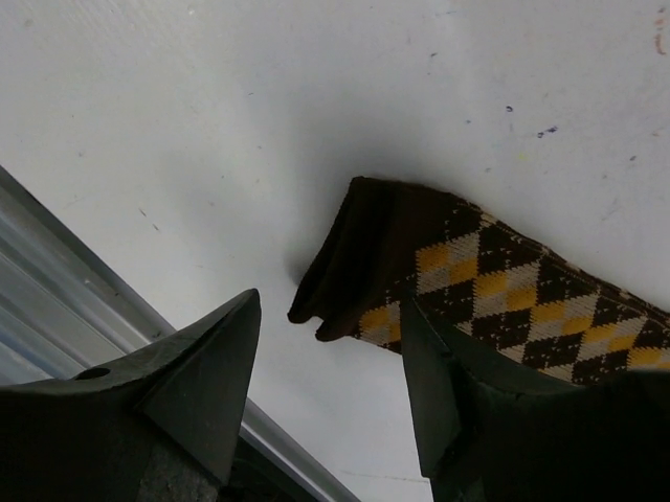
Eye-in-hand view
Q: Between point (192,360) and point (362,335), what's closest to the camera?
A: Point (192,360)
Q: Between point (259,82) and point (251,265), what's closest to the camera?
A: Point (259,82)
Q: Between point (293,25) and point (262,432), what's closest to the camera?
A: Point (293,25)
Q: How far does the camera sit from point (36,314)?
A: Around 194mm
